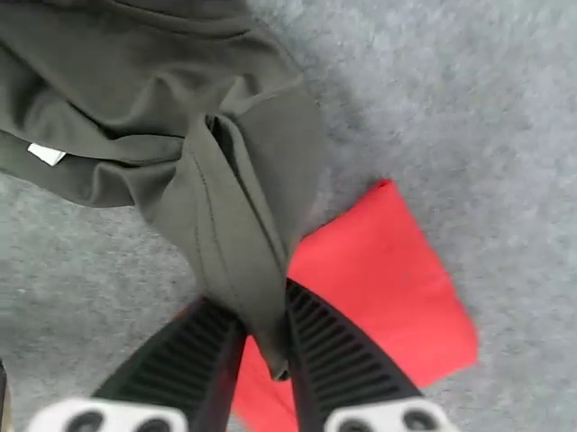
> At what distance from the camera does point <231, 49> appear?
About 8.5 inches
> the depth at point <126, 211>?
About 9.7 inches
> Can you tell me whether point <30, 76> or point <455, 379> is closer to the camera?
Point <30, 76>
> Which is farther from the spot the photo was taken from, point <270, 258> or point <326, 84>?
Point <326, 84>
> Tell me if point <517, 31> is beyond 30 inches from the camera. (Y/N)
N
